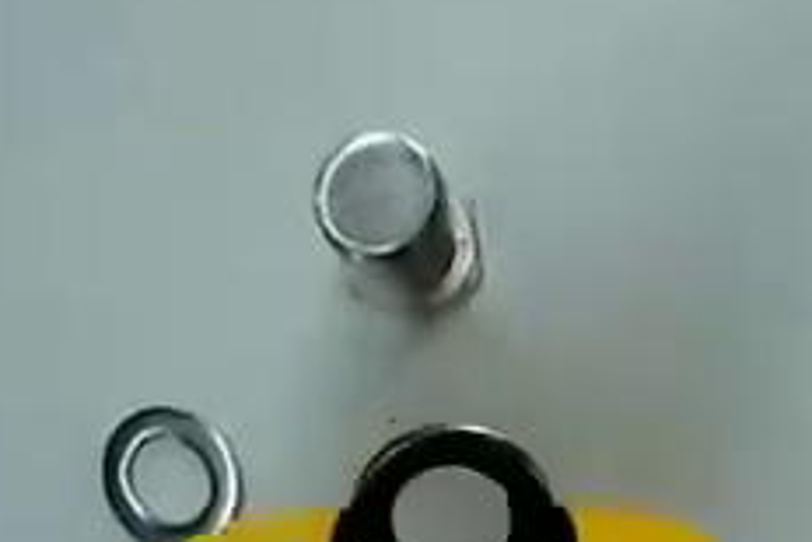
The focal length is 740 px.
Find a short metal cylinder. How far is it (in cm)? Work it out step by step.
Pixel: (383, 204)
Endpoints: (343, 259), (448, 190)
Size in pixels = sqrt((448 - 343)^2 + (259 - 190)^2) = 126 px
True size: about 1.8 cm
Depth = focal length * true size / size in pixels = 740 * 1.8 / 126 = 10.6 cm
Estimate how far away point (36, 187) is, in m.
0.18
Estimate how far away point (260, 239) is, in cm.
17.3
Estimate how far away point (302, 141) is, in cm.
17.8
